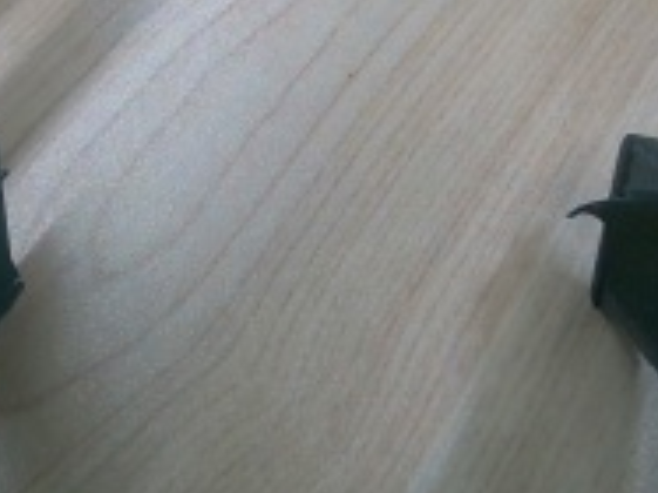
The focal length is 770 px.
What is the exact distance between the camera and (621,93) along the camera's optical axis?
12.0 cm

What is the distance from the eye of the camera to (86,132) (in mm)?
108

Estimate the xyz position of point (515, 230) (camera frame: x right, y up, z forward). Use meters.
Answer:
(0.025, 0.002, 0.110)

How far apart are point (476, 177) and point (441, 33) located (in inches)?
0.99

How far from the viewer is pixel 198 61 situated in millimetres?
114

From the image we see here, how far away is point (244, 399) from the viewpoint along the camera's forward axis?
0.097m

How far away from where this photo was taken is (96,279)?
100 millimetres

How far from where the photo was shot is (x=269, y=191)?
0.107 m

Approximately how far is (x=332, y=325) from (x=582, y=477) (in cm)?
3.5

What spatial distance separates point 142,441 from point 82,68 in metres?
0.056

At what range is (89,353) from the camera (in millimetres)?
97

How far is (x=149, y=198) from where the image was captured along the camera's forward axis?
0.105 metres

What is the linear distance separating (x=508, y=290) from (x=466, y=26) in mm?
43

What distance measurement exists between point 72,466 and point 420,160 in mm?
62

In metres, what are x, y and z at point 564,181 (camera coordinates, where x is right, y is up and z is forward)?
(0.033, 0.010, 0.113)

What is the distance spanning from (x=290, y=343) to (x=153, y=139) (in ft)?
0.117

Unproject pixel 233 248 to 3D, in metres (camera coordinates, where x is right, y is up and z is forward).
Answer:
(-0.013, 0.000, 0.104)

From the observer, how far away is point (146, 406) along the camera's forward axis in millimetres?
95
